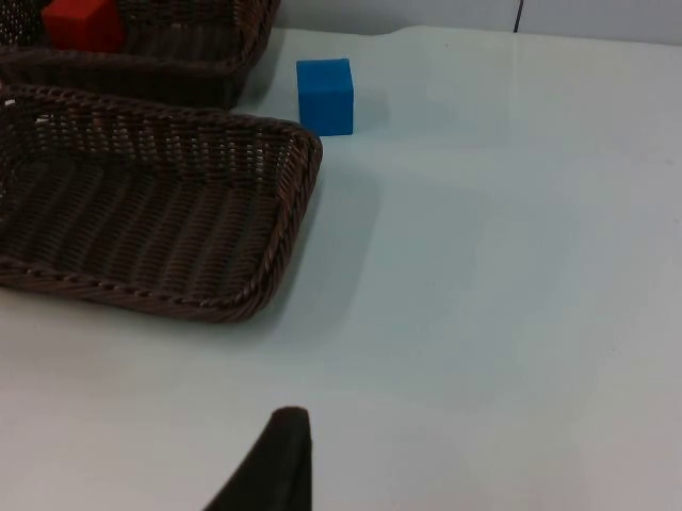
[request] what depth is the blue cube at pixel (326, 95) at
Measure in meters. Just the number.
[reply] 0.571
[request] what depth is point (325, 247) at
Measure in meters. Just the number.
[reply] 0.516
[request] what depth is point (648, 333) at
Measure in meters. Just the number.
[reply] 0.461
[request] what depth is point (464, 314) at
Measure in meters. Just the number.
[reply] 0.472
